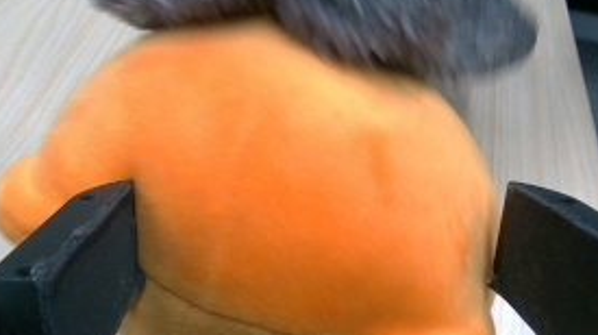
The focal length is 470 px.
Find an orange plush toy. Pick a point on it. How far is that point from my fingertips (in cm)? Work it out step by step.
Where the fingertips would meet: at (318, 184), depth ≈ 11.2 cm
Orange plush toy: at (296, 155), depth ≈ 9.4 cm
Ahead = object depth − fingertip depth = 9.4 − 11.2 = -1.8 cm
Right of the fingertips ≈ -0.6 cm
Down from the fingertips ≈ -0.6 cm
Straight-line distance = √(ahead² + right² + down²) = √((-1.8)² + (-0.6)² + (-0.6)²) = 2.0 cm
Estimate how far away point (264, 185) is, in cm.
9.5
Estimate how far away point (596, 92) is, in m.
1.201
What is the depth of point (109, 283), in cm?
7.8
